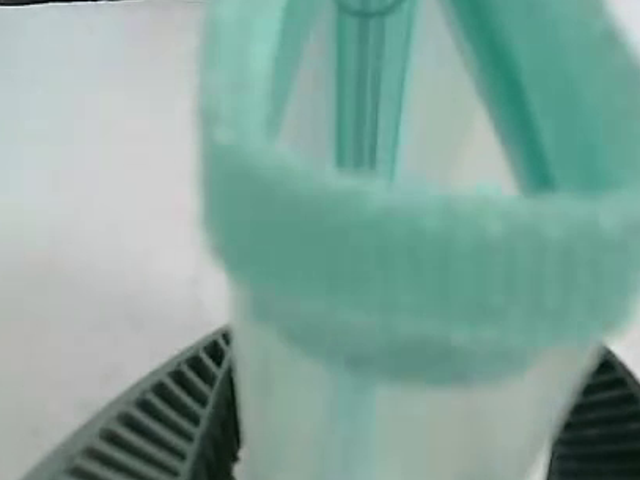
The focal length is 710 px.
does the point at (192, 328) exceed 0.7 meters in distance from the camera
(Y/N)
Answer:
N.
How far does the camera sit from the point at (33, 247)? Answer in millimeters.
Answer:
325 millimeters.
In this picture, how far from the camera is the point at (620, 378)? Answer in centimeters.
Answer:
10.8 centimeters.
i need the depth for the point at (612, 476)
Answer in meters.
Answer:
0.093 meters.
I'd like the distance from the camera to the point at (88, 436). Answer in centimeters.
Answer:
9.5 centimeters.
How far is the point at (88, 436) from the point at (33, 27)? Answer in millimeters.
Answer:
422 millimeters.
